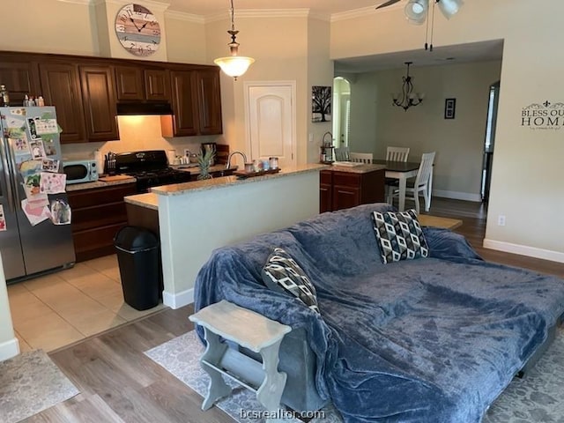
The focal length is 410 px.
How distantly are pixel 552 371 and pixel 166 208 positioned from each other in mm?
2960

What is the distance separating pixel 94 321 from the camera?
3416mm

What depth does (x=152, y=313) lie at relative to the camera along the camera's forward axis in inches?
140

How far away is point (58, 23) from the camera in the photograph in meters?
4.84

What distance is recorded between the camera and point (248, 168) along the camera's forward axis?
402 centimetres

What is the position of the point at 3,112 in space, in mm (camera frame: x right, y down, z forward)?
(-2534, -901, 3748)

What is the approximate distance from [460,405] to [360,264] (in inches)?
58.9

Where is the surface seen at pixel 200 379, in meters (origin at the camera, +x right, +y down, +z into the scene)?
(-0.52, 1.07, 2.64)

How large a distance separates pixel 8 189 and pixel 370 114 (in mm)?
7145

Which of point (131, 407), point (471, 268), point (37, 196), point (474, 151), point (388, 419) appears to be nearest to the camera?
point (388, 419)

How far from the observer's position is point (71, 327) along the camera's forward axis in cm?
332

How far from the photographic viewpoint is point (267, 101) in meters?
6.05

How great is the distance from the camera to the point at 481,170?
7.60 metres

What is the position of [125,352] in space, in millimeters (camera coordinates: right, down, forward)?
(-1125, 1011, 2967)

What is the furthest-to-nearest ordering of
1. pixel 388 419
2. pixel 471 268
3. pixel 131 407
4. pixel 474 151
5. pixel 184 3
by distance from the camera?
pixel 474 151 → pixel 184 3 → pixel 471 268 → pixel 131 407 → pixel 388 419

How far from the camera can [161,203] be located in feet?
11.1

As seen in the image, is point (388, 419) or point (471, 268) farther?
point (471, 268)

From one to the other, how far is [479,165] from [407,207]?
1.68m

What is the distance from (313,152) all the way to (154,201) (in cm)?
310

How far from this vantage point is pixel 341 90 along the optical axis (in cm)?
962

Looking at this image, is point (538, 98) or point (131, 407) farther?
point (538, 98)

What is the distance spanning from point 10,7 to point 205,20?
2.55 m

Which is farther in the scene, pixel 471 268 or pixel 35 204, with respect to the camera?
pixel 35 204
